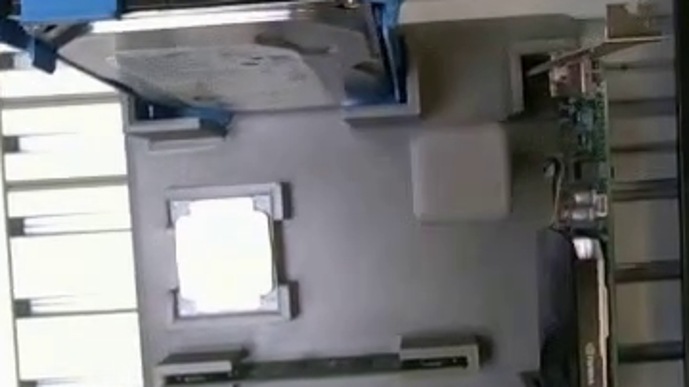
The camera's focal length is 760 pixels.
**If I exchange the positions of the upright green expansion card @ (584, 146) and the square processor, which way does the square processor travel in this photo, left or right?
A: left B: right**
B

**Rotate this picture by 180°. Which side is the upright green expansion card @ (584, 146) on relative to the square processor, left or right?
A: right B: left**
B

